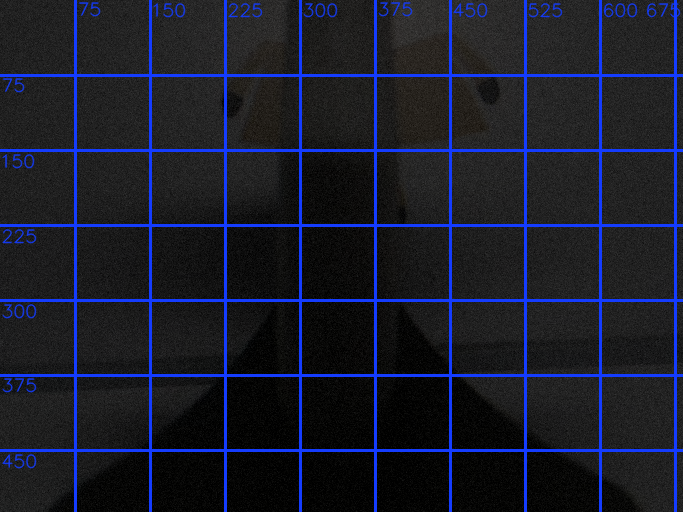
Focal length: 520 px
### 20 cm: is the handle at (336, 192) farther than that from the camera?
No.

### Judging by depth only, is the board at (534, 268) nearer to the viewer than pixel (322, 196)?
No.

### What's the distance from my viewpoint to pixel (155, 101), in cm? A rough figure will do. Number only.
13

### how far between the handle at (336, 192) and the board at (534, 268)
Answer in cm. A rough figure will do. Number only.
8

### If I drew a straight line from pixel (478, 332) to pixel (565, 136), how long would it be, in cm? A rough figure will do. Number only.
5

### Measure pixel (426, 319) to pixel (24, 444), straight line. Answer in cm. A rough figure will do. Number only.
12

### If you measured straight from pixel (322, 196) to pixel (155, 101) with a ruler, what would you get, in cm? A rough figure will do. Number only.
7

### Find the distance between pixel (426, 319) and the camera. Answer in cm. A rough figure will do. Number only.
14

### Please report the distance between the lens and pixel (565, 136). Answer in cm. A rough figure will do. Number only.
13

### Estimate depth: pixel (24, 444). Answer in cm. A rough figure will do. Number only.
16

